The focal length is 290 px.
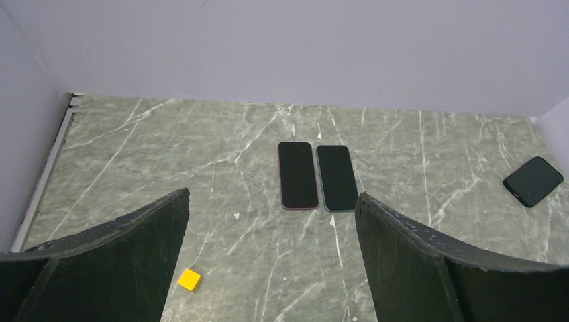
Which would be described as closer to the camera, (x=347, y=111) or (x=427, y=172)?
(x=427, y=172)

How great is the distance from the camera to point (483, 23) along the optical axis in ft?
1.730

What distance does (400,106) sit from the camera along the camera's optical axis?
71.2 cm

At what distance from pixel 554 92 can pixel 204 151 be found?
0.851 meters

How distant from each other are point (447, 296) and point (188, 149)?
559 millimetres

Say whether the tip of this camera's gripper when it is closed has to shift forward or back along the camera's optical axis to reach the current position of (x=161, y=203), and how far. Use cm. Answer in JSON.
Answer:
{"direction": "back", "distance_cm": 3.1}

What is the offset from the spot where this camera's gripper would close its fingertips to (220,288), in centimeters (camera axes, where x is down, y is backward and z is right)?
(18.1, -30.6, -9.4)

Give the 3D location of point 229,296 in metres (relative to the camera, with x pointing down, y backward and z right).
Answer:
(0.210, -0.452, -0.085)

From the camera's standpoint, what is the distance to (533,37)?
56.3 centimetres

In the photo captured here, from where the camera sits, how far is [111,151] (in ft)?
1.793

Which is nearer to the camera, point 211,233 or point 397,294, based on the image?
point 397,294

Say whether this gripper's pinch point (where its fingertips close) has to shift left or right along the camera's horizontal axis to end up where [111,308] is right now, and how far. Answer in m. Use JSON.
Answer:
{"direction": "left", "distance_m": 0.043}

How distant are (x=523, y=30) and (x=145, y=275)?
736 millimetres

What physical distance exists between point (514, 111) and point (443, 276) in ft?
3.005

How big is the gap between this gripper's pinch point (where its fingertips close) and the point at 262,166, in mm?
431

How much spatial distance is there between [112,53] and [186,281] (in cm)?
43.1

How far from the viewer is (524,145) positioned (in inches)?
28.37

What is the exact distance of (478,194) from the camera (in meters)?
0.623

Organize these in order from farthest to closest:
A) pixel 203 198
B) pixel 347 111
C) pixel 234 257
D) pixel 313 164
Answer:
pixel 347 111, pixel 313 164, pixel 203 198, pixel 234 257

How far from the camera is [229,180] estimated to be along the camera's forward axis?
1.816ft

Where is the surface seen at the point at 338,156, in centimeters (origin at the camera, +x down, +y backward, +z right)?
(-1.3, -61.0, 11.5)

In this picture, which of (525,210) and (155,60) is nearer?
(155,60)

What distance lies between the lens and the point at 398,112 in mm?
712

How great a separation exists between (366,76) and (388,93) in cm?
8.6

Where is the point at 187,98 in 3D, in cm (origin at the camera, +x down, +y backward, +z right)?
(-14.3, -64.1, -21.3)

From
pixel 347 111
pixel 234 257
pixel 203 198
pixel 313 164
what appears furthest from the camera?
pixel 347 111

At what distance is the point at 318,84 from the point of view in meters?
0.635
